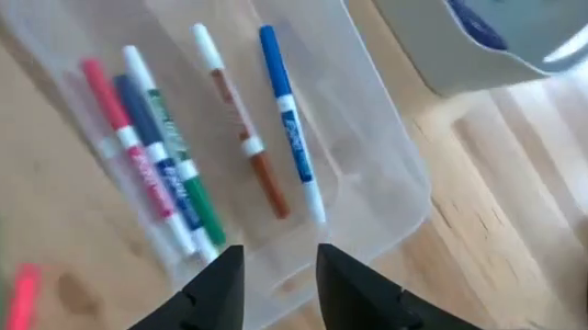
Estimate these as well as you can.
Find: distance between gripper tips and the green marker at [176, 146]. Report lengths in centimetres. Return JSON.
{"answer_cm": 14}
how do i move the hand so it points straight at the pink marker at [103, 89], left/right and up/down
Report lengths in centimetres. Return JSON. Count right and up as positive.
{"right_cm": -10, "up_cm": 4}
